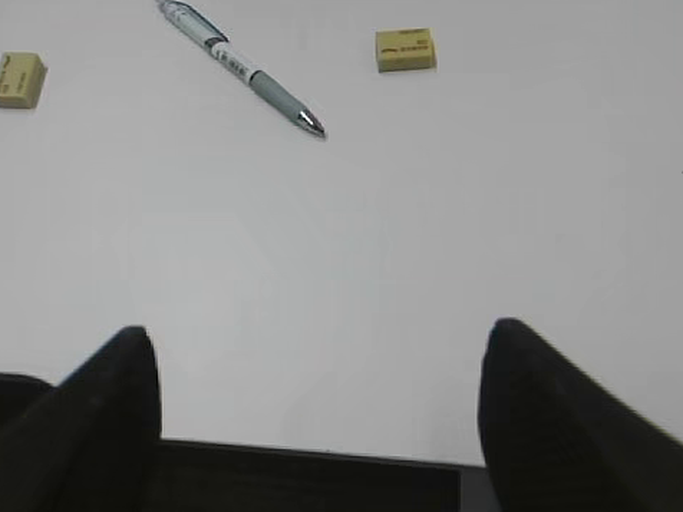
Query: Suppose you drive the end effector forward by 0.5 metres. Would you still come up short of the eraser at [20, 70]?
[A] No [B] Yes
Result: A
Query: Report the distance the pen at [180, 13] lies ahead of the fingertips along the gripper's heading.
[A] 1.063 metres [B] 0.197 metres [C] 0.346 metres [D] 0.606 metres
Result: C
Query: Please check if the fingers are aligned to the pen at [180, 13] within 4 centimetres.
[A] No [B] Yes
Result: A
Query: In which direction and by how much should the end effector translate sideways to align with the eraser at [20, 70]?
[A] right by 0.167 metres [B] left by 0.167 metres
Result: B
